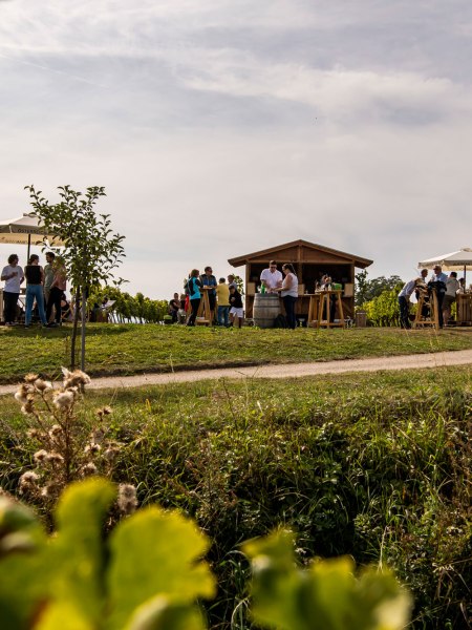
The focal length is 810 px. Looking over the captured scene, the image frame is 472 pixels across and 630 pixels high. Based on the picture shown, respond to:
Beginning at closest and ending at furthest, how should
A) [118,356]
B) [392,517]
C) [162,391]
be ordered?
1. [392,517]
2. [162,391]
3. [118,356]

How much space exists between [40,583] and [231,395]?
24.5 ft

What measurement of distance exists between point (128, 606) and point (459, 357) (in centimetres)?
1399

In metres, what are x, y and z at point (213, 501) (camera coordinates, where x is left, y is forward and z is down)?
(0.14, 5.04, 1.15)

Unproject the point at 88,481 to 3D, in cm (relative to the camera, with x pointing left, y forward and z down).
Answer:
(6, 30, 6)

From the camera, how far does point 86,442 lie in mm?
5000

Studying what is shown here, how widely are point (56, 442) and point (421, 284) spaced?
17.9 meters

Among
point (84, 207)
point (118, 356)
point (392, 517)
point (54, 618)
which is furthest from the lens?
point (118, 356)

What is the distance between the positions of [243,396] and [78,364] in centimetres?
525

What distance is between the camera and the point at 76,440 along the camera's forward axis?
525 centimetres

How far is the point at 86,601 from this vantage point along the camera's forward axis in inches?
9.4

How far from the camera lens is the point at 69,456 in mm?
4176

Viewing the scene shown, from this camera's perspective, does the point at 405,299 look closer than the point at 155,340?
No

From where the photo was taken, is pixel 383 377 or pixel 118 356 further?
pixel 118 356

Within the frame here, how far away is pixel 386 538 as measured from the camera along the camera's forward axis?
502cm

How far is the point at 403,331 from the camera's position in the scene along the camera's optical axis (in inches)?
747

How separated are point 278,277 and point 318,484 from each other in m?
15.9

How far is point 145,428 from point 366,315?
24.3 m

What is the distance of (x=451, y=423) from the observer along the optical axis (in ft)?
20.3

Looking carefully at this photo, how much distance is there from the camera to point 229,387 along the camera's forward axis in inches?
335

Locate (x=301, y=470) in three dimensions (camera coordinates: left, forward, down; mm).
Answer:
(-441, 5477, 1048)

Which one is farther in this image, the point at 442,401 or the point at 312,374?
the point at 312,374

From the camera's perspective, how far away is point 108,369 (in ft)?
40.4
